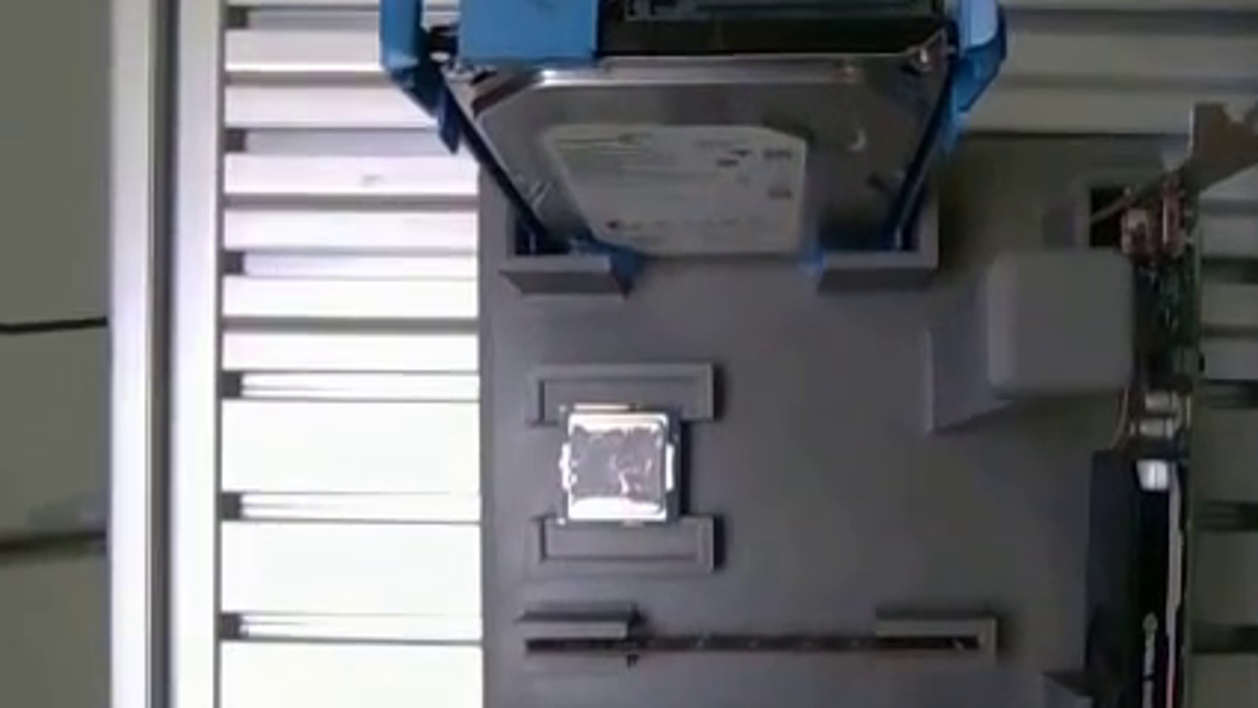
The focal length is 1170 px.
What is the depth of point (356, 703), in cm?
37.9
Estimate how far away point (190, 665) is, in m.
0.38
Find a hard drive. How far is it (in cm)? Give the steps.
Location: (679, 117)
Edge pixels: (434, 115), (961, 123)
Span in the image = sqrt((961 - 434)^2 + (123 - 115)^2) = 527 px
Actual span ≈ 11.1 cm
Depth = focal length * actual span / span in the image = 1170 * 11.1 / 527 = 24.6 cm
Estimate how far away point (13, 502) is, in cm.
120.6
